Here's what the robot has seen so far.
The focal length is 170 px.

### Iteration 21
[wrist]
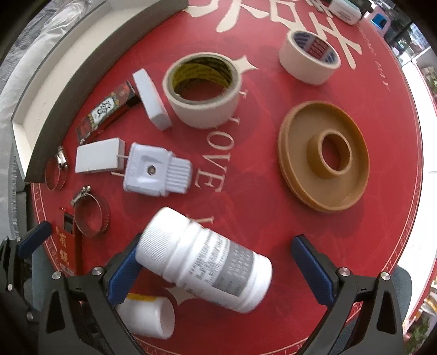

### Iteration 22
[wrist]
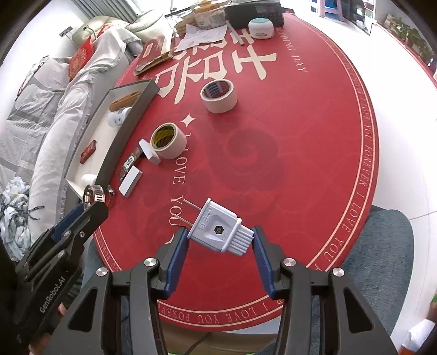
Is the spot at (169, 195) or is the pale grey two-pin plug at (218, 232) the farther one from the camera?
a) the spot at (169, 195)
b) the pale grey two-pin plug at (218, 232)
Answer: a
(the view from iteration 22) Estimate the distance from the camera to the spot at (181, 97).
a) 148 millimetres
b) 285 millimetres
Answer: b
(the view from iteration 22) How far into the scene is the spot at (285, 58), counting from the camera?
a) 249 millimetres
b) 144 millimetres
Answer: a
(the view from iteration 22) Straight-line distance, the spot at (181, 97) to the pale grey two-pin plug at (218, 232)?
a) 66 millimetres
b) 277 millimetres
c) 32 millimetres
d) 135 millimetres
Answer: b
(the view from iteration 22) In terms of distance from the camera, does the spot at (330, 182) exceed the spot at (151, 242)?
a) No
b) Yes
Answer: a
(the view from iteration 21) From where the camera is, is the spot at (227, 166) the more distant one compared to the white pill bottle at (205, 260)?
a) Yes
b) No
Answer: a
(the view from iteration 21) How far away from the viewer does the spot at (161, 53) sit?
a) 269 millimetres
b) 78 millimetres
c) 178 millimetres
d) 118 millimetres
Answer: d
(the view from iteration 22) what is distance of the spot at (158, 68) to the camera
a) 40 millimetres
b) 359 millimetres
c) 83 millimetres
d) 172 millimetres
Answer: b
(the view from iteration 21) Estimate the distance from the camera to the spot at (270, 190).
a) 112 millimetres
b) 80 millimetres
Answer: a
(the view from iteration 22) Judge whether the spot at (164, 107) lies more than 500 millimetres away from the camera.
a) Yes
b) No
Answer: b
